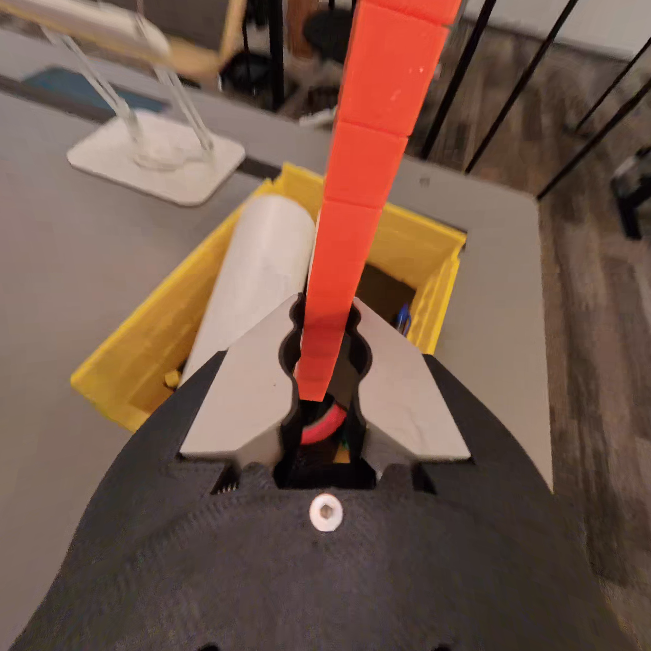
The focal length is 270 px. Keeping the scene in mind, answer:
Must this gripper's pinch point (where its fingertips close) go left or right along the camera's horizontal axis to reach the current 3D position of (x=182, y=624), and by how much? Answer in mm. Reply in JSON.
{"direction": "left", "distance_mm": 20}

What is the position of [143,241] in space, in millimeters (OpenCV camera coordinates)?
(-238, -110, 359)

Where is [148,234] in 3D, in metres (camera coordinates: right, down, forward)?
(-0.237, -0.122, 0.365)

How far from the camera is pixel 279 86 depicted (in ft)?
5.689

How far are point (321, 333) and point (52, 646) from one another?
106 millimetres

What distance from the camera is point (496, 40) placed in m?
2.885

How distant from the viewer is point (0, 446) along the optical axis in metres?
0.242

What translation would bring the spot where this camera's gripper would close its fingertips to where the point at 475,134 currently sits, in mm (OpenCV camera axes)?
(1073, -1349, 1797)

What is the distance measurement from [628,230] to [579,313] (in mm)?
840

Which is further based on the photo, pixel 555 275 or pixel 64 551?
pixel 555 275

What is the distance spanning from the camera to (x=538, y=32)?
2922 millimetres

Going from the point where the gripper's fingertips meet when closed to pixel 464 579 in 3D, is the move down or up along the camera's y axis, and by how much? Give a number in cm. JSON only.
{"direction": "down", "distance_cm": 5.4}

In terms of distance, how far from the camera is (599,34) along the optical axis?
2801mm

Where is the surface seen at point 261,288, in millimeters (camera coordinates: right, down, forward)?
(-48, -28, 205)

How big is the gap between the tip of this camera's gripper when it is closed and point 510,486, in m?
0.113

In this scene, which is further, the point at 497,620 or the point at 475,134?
the point at 475,134

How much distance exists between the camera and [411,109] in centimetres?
6.8

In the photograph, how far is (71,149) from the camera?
1.388 feet

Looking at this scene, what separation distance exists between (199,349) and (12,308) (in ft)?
0.916

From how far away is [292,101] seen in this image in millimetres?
1866

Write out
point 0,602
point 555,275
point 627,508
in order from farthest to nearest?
point 555,275
point 627,508
point 0,602

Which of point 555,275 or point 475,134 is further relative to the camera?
point 475,134

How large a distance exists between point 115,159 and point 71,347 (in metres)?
0.310

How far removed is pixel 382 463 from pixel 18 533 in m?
0.324

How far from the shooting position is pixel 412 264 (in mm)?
329

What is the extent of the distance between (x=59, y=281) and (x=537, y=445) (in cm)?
56.8

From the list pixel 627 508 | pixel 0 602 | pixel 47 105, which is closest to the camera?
pixel 0 602
